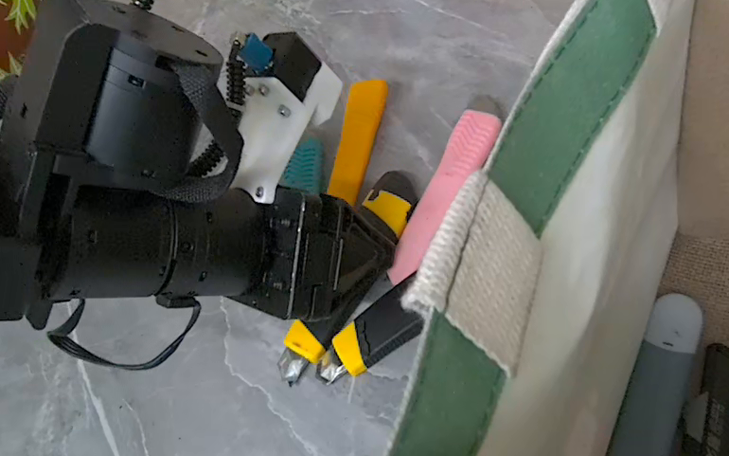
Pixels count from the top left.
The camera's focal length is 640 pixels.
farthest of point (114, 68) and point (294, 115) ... point (294, 115)
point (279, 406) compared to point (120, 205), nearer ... point (120, 205)
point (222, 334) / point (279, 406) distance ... 0.077 m
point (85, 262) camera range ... 0.286 m
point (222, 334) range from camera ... 0.462 m
